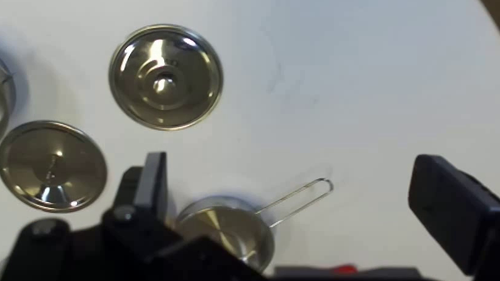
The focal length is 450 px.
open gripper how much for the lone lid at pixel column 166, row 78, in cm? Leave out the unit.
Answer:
9.1
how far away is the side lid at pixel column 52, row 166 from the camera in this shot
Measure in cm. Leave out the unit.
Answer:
40.1
